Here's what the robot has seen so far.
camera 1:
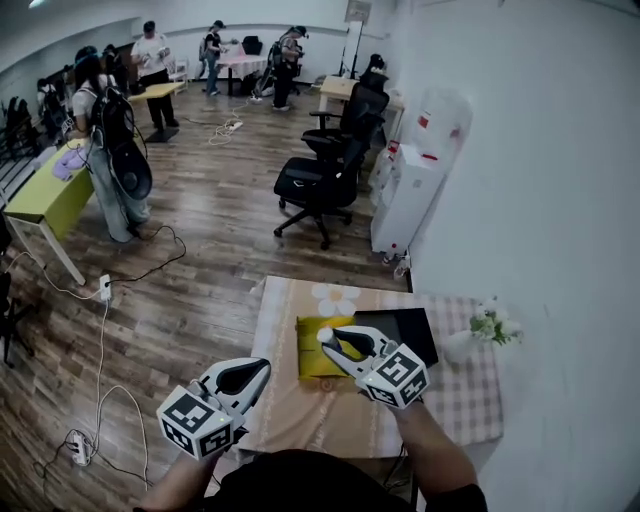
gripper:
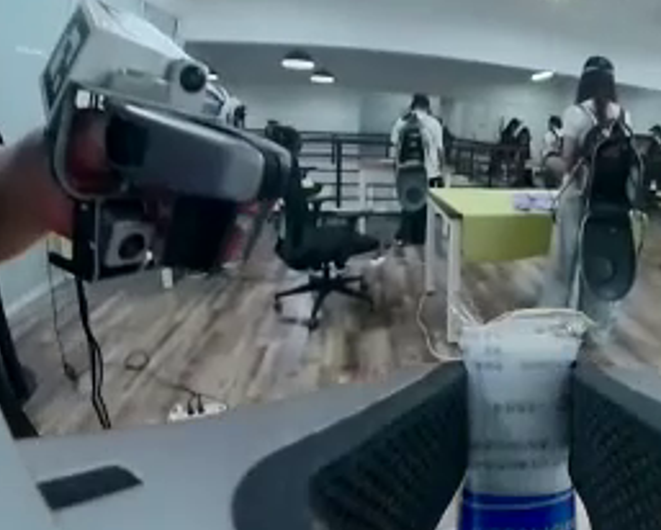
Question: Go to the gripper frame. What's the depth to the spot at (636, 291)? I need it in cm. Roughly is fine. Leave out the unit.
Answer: 239

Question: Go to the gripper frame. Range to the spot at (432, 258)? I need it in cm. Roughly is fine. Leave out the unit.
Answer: 280

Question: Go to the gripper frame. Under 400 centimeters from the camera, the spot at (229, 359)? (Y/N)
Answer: Y

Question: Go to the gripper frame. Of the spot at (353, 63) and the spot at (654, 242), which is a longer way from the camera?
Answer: spot at (353, 63)

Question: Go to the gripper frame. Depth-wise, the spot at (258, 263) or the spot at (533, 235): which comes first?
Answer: spot at (533, 235)

